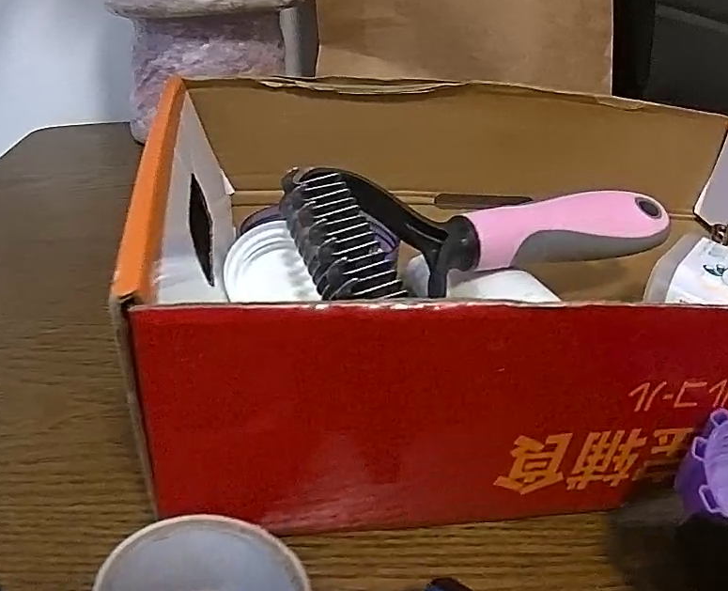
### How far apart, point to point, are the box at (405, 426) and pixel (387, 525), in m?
0.036 m

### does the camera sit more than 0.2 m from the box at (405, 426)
no

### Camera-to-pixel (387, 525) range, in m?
0.176 m

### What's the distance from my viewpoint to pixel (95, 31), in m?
0.502 m

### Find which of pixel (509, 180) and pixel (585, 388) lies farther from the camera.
pixel (509, 180)

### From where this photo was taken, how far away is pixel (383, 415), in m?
0.154 m

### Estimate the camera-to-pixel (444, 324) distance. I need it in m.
0.143 m

